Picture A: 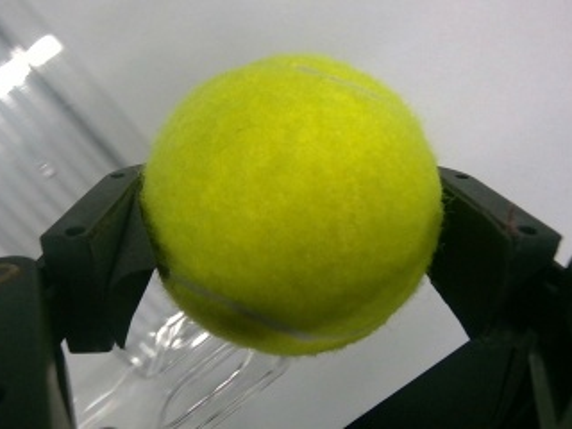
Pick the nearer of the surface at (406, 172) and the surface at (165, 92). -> surface at (406, 172)
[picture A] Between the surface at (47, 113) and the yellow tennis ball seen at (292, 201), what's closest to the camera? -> yellow tennis ball seen at (292, 201)
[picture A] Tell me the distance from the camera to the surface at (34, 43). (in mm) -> 182
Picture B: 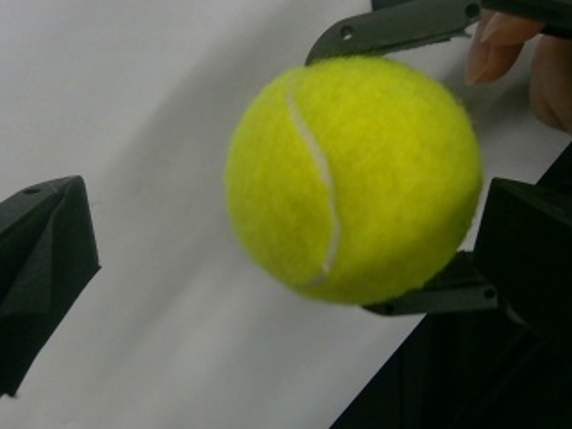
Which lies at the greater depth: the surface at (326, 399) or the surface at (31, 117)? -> surface at (326, 399)
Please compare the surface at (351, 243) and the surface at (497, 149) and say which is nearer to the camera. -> surface at (351, 243)
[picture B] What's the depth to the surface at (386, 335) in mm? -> 210
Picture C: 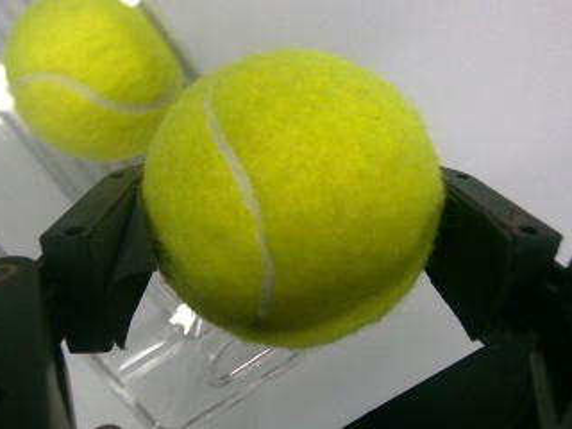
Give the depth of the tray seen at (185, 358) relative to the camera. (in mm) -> 233
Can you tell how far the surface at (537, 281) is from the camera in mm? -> 79
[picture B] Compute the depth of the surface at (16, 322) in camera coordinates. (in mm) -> 63
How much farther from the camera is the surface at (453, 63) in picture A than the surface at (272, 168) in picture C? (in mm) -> 144
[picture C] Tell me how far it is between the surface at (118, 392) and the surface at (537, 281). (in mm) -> 237
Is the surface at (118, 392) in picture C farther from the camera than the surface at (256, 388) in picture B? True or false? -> true
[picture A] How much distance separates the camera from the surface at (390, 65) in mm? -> 208
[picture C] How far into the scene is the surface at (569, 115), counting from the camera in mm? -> 225
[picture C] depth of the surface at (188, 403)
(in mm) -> 240
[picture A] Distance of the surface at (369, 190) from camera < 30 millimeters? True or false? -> false
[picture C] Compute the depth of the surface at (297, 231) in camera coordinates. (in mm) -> 69
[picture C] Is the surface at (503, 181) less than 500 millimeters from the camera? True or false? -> true
